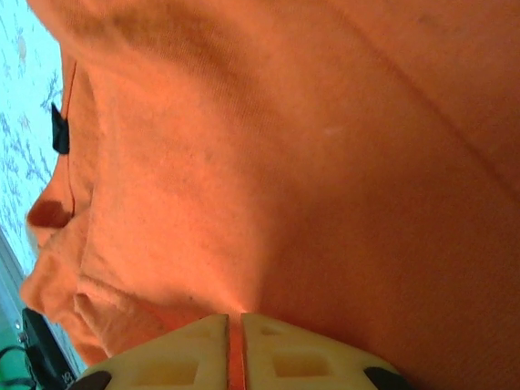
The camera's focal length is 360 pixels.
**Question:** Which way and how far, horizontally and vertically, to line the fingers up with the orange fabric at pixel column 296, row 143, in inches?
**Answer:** Right 0.5 inches, up 1.9 inches.

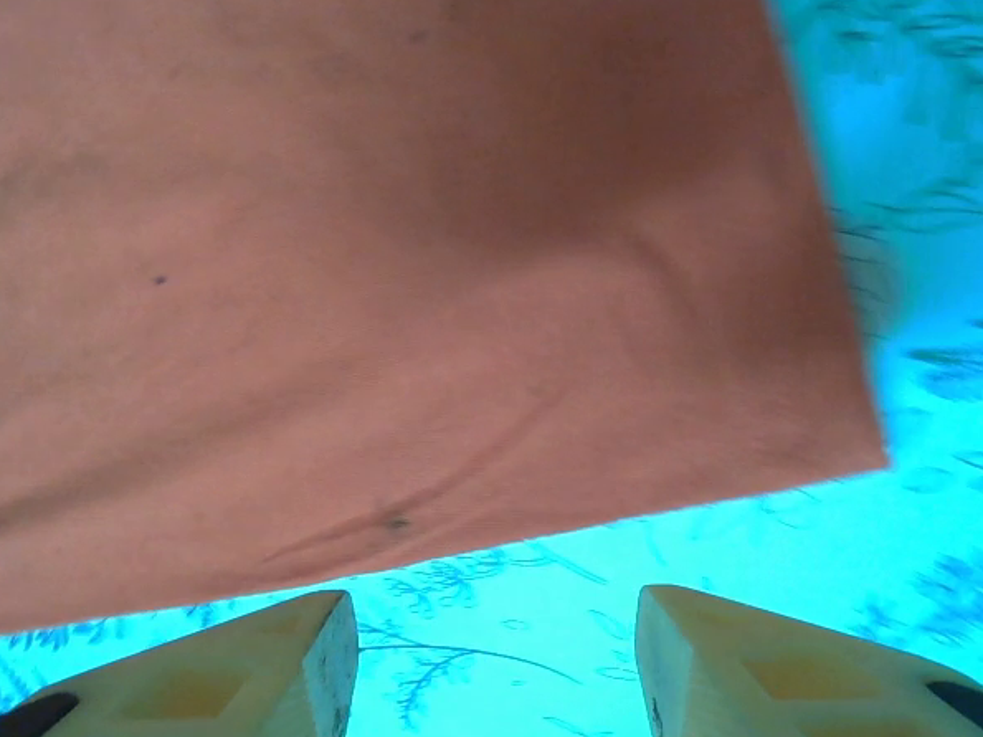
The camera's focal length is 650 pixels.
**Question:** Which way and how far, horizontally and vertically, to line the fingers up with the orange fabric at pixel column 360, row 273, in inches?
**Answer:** Left 1.1 inches, up 1.2 inches.

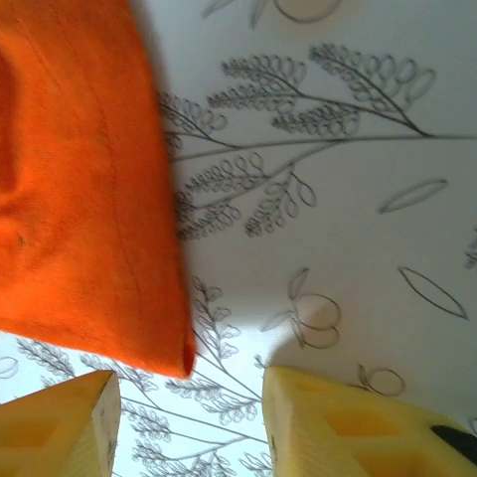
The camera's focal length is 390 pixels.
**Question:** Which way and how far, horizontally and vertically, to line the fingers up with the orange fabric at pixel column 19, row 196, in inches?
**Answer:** Left 1.8 inches, up 1.5 inches.

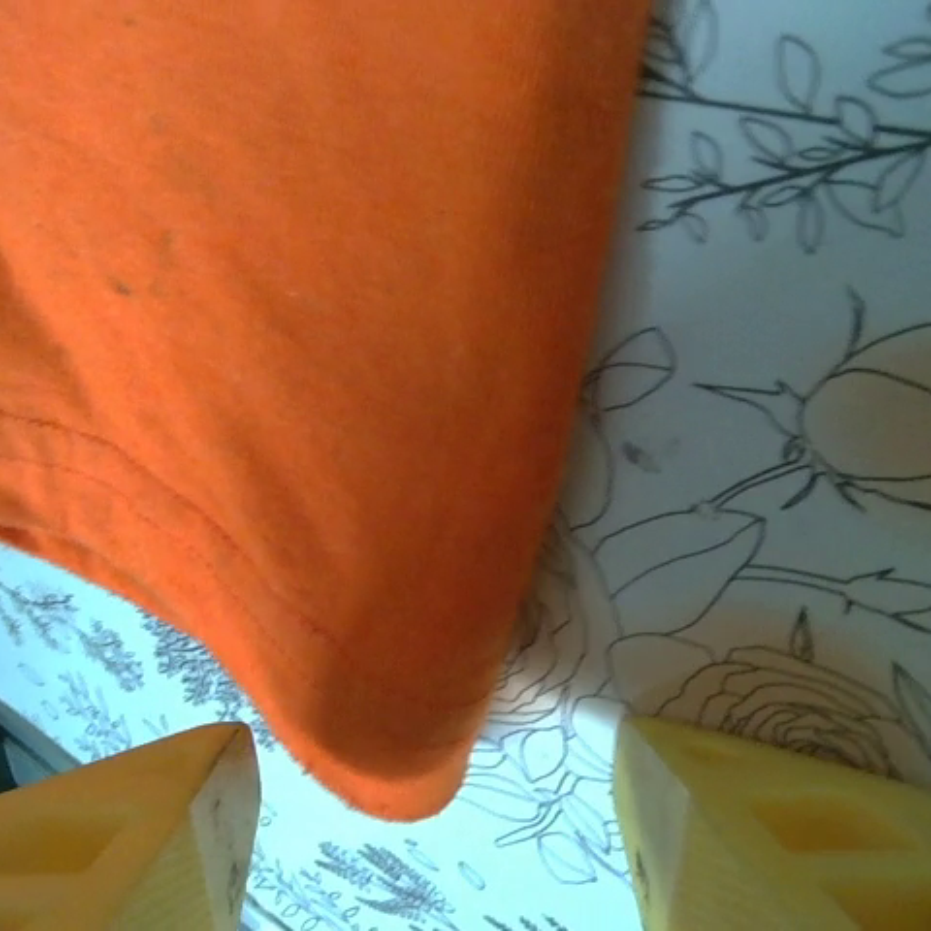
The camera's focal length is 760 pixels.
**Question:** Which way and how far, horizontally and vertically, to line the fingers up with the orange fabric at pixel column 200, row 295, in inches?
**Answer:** Left 1.2 inches, up 2.0 inches.

